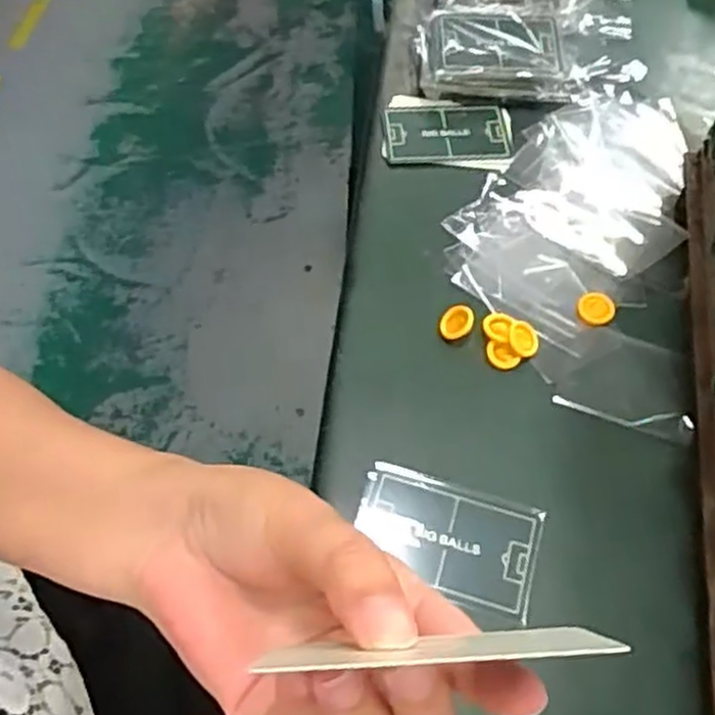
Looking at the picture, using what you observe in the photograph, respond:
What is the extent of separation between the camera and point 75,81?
1720mm

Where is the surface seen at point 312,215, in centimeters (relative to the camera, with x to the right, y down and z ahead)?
(-8.7, -27.3, 146.7)

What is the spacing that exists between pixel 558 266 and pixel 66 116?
4.863ft

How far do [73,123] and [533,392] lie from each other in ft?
4.923

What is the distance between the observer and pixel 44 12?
179.7 cm

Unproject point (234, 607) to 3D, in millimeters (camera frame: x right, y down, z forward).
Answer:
(-39, 80, 243)

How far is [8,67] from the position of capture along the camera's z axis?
172.5cm

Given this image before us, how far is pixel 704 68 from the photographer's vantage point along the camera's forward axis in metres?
0.578

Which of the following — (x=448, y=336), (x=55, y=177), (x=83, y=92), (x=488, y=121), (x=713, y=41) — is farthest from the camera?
(x=83, y=92)

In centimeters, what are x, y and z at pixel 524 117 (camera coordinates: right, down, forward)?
(11.8, -16.9, 54.1)

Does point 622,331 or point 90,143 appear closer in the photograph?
point 622,331

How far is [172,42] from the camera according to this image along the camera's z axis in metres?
1.739

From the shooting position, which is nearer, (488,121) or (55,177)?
(488,121)

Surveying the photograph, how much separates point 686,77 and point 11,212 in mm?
1290

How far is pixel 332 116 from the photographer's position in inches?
63.89

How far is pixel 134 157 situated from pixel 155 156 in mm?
43

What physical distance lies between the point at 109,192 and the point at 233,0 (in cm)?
68.0

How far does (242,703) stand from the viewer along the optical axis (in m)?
0.238

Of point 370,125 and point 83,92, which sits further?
point 83,92

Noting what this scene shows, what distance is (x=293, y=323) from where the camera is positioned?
1340 millimetres

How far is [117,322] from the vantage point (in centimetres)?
132.4

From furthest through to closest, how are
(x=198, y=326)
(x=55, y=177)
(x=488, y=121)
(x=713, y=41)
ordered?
(x=55, y=177), (x=198, y=326), (x=713, y=41), (x=488, y=121)

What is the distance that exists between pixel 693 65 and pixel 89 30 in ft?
5.229
